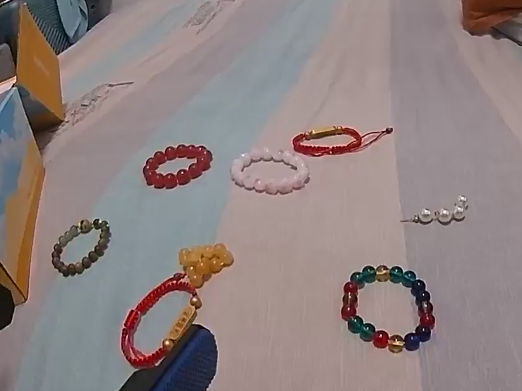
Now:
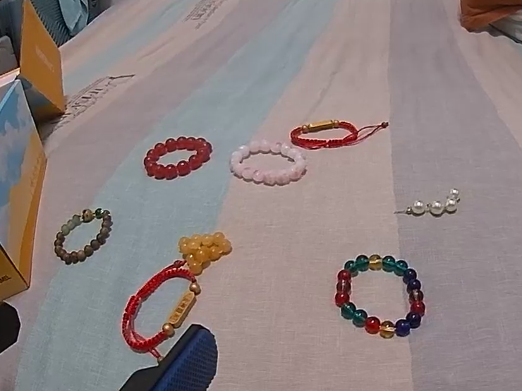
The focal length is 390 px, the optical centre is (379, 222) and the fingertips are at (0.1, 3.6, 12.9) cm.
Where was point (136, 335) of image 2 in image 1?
[136, 351]
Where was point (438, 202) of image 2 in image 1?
[445, 210]
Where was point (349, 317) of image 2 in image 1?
[356, 331]
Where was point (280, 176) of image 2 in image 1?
[283, 185]
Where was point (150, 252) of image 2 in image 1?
[149, 264]
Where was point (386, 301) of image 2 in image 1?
[394, 314]
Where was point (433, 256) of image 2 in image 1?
[441, 268]
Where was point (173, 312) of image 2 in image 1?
[173, 327]
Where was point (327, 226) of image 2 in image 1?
[331, 237]
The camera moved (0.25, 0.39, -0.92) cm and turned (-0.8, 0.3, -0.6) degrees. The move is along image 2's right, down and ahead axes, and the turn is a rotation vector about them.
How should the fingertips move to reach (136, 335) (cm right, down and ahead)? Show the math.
Same point in image 1: (136, 351)
Lens distortion: too large to triangulate
Depth ≈ 21.7 cm
Right of the camera ≈ -16.3 cm
Down from the camera ≈ 7.6 cm
Offset = (right, down, depth) - fingertips = (-16.3, 7.6, 21.7) - (0.1, 3.6, 12.9) = (-16.4, 4.0, 8.8) cm
Between the fingers? no
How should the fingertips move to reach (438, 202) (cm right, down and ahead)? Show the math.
Same point in image 1: (445, 210)
Lens distortion: small
Corrected for the turn = (445, 210) rotated by (0.8, -0.3, 0.6) degrees = (443, 205)
Shift in x = 443 - 438 = 5 px, too small to triangulate
Depth ≈ 32.5 cm
Right of the camera = (x - centre x) · depth / focal length = (438 - 379) · 32.5 / 390 = 4.9 cm
Down from the camera = (y - centre y) · depth / focal length = (202 - 222) · 32.5 / 390 = -1.7 cm
Offset = (right, down, depth) - fingertips = (4.9, -1.7, 32.5) - (0.1, 3.6, 12.9) = (4.8, -5.3, 19.6) cm
Between the fingers? no
